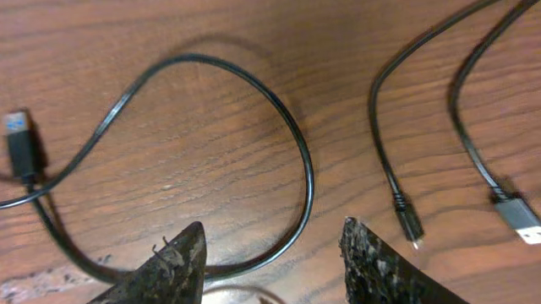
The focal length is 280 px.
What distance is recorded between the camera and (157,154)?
17.5 cm

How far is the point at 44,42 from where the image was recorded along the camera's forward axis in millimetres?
174

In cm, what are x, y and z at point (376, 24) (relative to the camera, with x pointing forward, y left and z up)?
(17.3, -6.9, 8.0)

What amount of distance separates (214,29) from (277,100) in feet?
0.200

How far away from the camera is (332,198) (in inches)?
6.91

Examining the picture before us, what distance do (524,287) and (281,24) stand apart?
230 mm

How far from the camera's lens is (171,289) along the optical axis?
0.247 ft

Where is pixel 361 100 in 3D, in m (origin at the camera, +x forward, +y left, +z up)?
(0.174, -0.059, 0.032)

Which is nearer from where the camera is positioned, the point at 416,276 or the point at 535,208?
the point at 416,276

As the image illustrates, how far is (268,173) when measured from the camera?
0.575 ft

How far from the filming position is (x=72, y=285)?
0.582ft

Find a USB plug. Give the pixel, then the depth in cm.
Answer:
(21, 143), 17.1 cm

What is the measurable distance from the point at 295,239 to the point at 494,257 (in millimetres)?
130

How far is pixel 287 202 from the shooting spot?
0.176 m

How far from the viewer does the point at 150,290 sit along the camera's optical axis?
66 mm

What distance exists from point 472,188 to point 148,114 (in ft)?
0.699

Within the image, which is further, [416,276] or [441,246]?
[441,246]
